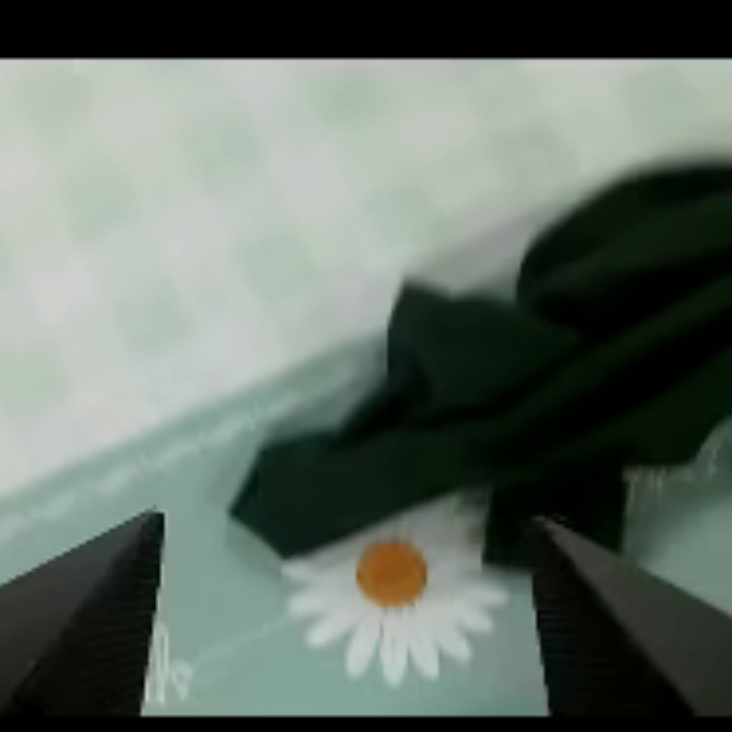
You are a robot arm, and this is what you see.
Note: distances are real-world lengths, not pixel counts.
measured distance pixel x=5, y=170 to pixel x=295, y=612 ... 30 centimetres.
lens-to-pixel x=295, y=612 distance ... 51 centimetres.
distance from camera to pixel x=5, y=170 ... 54 centimetres.
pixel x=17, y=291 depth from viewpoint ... 53 centimetres.
